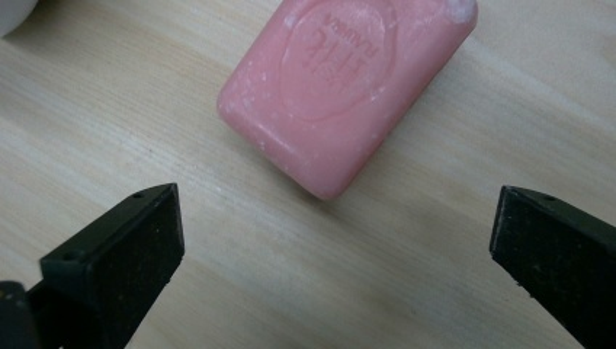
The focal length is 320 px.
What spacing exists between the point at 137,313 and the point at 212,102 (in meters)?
0.088

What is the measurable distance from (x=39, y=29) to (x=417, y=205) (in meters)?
0.183

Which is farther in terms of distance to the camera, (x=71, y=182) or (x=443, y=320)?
(x=71, y=182)

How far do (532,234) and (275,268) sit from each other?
0.307ft

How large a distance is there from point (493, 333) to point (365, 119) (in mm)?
100

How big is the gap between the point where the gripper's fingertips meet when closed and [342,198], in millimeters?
16

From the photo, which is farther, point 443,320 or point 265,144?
point 443,320

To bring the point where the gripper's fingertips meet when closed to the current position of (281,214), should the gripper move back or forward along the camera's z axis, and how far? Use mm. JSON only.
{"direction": "forward", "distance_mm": 20}

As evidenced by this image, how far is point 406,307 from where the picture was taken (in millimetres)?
127

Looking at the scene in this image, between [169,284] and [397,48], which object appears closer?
[397,48]

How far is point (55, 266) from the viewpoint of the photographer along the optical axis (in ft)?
0.176

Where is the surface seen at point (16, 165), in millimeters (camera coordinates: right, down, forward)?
(-140, -4, 151)

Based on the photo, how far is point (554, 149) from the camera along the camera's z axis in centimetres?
11.4

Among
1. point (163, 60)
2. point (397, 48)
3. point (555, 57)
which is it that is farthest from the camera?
point (163, 60)

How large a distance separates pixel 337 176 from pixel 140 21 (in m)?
0.111

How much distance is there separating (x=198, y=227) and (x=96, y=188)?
2.07 inches

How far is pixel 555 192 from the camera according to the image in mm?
115

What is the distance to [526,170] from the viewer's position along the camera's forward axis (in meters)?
0.116

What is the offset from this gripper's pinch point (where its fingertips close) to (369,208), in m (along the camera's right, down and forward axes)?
(0.016, 0.007, 0.014)

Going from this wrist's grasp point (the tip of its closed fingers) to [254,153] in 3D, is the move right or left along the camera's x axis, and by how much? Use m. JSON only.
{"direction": "left", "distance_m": 0.031}

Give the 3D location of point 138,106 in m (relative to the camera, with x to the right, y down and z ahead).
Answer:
(-0.074, -0.030, 0.138)

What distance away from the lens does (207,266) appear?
0.457 feet

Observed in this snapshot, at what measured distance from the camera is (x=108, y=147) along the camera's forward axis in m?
0.142

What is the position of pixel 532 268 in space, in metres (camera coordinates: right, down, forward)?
(0.054, 0.023, 0.075)

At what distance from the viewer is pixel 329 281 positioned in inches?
5.16

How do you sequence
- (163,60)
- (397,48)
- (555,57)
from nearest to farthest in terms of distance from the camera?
(397,48), (555,57), (163,60)

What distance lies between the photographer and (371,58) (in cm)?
9.3
